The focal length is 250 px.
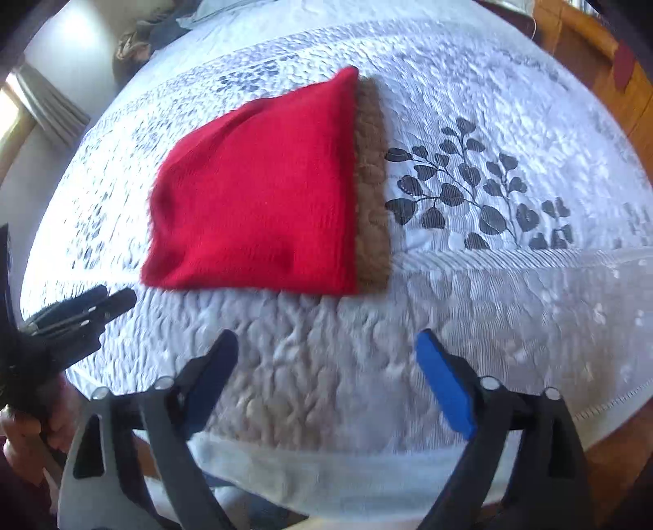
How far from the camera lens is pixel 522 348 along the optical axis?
5.82 inches

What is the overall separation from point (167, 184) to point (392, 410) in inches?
12.31

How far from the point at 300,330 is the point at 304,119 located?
19.5 centimetres

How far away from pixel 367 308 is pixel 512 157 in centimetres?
23.7

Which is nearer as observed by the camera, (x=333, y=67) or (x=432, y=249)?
(x=432, y=249)

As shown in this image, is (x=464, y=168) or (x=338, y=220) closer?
(x=338, y=220)

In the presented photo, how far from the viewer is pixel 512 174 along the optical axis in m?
0.20

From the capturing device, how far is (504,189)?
0.637 ft

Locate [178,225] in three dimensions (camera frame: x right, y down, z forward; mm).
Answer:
(-154, -44, 224)

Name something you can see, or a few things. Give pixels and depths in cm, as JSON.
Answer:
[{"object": "bedspread", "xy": [509, 285], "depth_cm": 16.7}]

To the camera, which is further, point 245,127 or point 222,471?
point 245,127

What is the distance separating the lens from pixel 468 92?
0.25m

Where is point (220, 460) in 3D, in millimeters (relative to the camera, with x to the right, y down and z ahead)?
(-109, 197, 182)

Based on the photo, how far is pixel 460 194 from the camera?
0.20 m

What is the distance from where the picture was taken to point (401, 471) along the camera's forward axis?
14.4 centimetres

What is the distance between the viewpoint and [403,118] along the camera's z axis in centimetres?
24.9

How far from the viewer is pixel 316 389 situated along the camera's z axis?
0.18m

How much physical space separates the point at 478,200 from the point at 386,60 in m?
0.33
